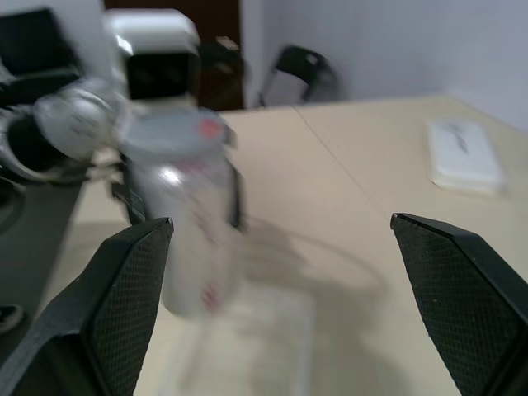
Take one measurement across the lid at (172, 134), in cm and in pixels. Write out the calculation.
True span ≈ 4.9 cm
Edges: (122, 140), (227, 128)
Span in the image = √((227 − 122)² + (140 − 128)²) = 106 px
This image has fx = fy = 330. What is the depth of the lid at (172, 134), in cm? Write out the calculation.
Distance = focal length × true span ÷ span in the image = 330 × 4.9 ÷ 106 = 15.3 cm
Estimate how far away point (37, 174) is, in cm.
29.4
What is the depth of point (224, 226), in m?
0.163
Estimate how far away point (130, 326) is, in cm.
7.0
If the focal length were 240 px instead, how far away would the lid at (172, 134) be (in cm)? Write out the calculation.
Distance = focal length × true span ÷ span in the image = 240 × 4.9 ÷ 106 = 11.1 cm
